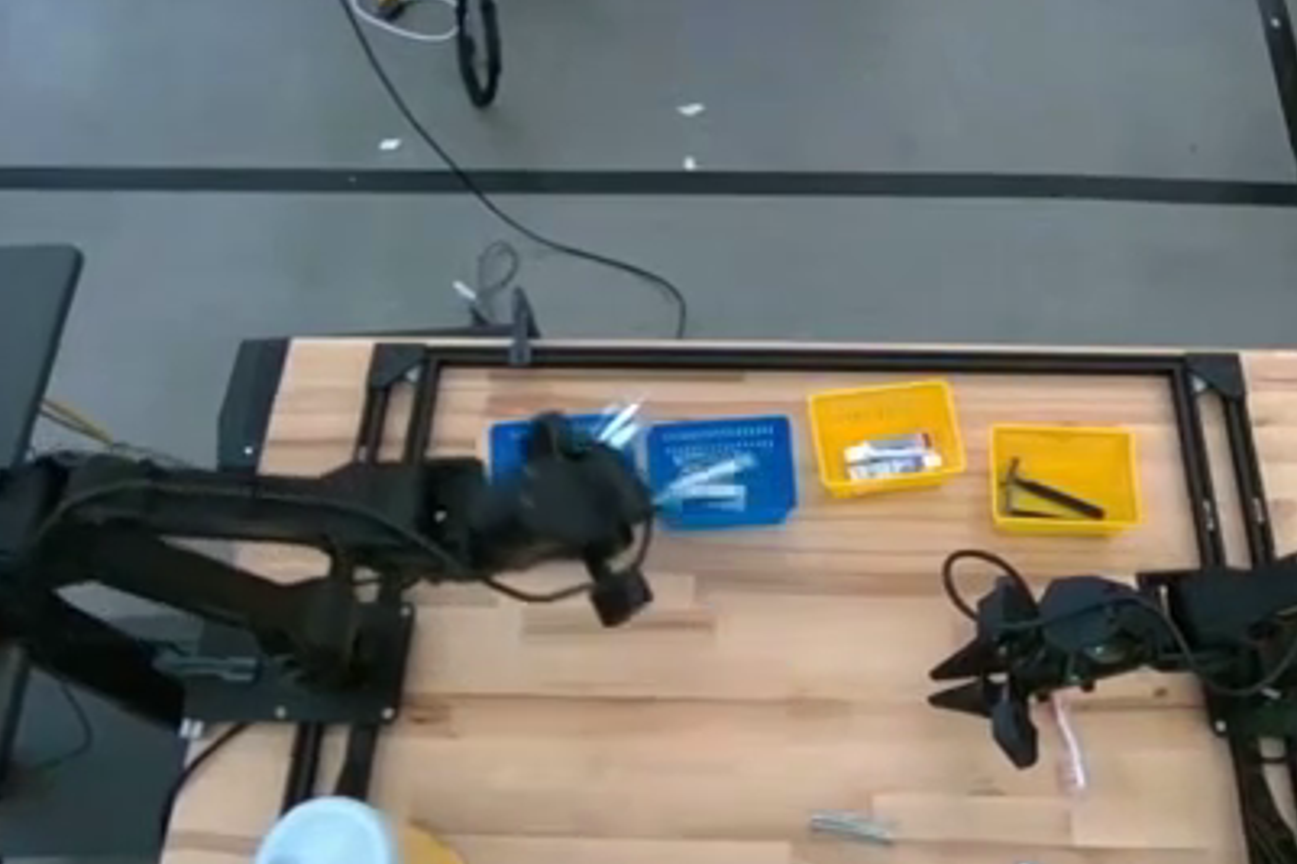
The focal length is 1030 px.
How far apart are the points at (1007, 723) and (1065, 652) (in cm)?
7.9
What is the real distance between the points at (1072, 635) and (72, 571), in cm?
71.4
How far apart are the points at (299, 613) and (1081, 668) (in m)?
0.674
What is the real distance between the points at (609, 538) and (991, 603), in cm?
32.5
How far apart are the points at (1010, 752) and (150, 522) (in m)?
0.661
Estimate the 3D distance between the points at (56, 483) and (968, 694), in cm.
72.1
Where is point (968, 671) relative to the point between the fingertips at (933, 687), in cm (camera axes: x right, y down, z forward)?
3.4, -1.5, 0.3
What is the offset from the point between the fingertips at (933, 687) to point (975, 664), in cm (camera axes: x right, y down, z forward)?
3.9, -2.2, -0.3
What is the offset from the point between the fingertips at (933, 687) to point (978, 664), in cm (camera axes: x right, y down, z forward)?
4.2, -2.2, -0.4
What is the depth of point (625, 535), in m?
0.844
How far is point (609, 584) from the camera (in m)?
0.821
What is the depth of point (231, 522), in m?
0.684
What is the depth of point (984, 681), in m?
0.897
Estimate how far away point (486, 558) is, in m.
0.745
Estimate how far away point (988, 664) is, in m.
0.961
